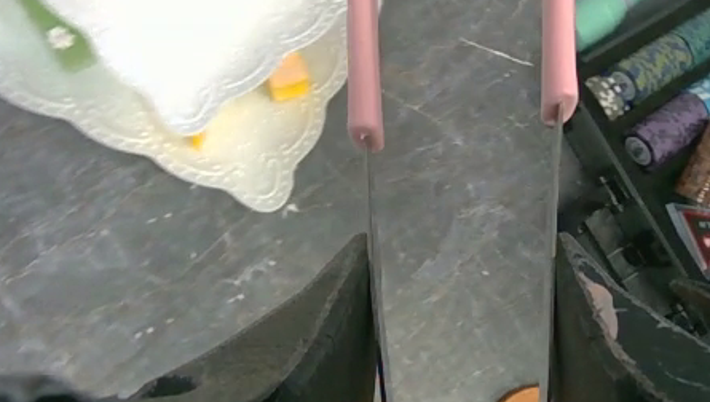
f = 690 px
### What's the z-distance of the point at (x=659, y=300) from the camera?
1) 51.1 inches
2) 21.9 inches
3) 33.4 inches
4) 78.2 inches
2) 21.9 inches

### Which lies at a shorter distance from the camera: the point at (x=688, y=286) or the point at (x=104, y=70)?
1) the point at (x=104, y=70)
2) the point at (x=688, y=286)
2) the point at (x=688, y=286)

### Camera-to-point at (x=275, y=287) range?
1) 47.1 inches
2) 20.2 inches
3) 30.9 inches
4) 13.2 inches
2) 20.2 inches

